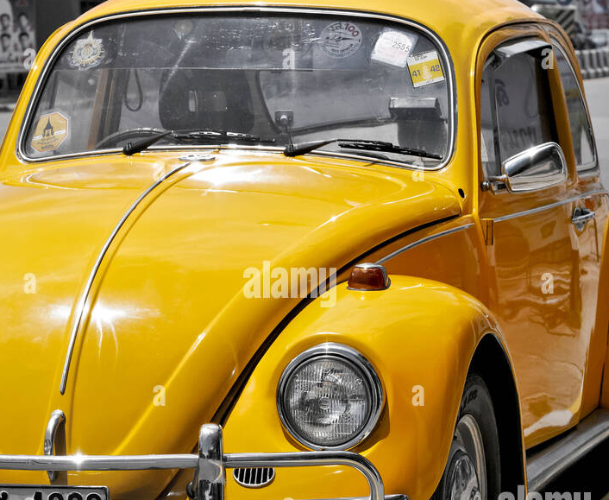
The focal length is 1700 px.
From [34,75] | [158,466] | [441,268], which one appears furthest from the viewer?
[34,75]

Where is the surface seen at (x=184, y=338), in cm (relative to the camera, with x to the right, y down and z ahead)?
(-29, 22, 416)

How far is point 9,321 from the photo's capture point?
425 centimetres

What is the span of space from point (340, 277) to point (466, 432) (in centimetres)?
54

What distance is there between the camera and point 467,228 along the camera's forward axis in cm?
500

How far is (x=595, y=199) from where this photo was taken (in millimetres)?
6227

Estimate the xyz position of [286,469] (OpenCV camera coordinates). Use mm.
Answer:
(-42, 516, 4001)

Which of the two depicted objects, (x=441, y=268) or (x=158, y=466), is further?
(x=441, y=268)

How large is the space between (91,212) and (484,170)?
1.31 meters

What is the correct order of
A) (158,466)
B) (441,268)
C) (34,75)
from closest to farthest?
(158,466), (441,268), (34,75)

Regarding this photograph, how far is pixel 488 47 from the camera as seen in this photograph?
18.1 feet

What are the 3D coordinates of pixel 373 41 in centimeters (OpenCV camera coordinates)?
(22, -65, 536)

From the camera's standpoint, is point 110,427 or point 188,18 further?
point 188,18

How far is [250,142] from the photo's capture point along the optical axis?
17.1 ft

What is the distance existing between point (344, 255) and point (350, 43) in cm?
112

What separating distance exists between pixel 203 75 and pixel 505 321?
1.23 meters

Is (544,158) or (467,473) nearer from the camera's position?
(467,473)

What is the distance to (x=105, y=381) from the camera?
412 cm

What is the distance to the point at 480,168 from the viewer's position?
5192 millimetres

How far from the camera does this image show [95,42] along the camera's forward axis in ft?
18.6

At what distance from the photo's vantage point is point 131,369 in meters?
4.13

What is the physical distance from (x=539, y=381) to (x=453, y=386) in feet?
4.06

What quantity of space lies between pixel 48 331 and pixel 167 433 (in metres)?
0.40
